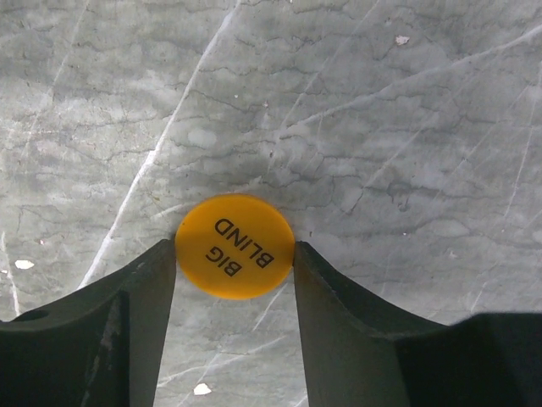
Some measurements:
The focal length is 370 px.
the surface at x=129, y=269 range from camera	106mm
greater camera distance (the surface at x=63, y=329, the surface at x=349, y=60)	the surface at x=349, y=60
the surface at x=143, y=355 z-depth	101mm
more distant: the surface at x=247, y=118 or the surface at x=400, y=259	the surface at x=400, y=259
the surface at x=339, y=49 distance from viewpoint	121mm
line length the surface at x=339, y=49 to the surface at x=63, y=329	110mm
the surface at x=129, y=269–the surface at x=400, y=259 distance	109mm
